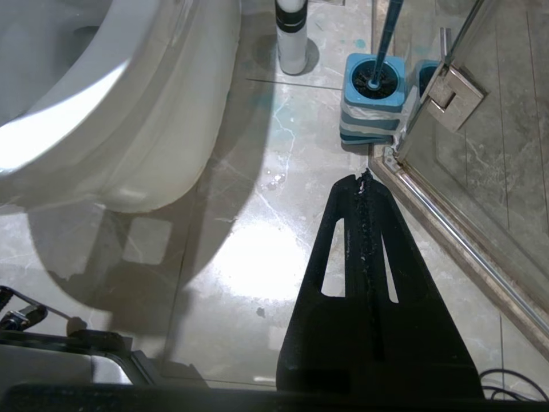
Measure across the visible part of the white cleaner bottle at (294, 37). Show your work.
True size ≈ 5.8 cm
Edges: (277, 37), (307, 37)
Size in pixels = 307 − 277 = 30 px
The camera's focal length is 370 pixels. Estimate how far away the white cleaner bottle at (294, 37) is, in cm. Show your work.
Depth = focal length × true size / size in pixels = 370 × 5.8 / 30 = 71.5 cm
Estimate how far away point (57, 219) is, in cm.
67.9
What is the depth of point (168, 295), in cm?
64.6
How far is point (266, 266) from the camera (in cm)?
66.8
